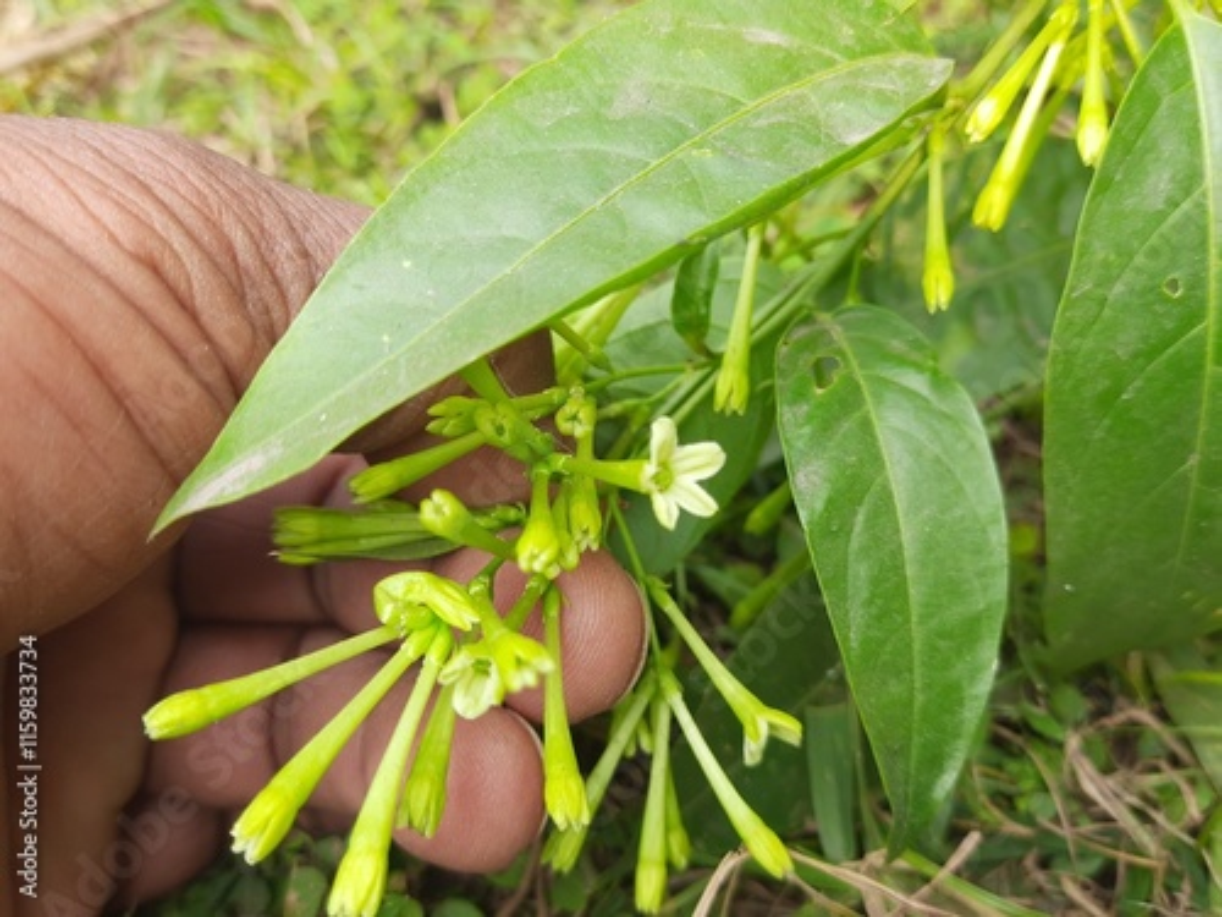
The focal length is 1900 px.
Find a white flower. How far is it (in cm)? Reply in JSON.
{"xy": [678, 473], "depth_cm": 16.8}
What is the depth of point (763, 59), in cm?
16.6
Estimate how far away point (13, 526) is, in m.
0.170
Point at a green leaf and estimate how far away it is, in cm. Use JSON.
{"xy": [900, 541], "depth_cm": 17.2}
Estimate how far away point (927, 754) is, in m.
0.171
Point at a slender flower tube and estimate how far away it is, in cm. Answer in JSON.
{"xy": [250, 688], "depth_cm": 16.3}
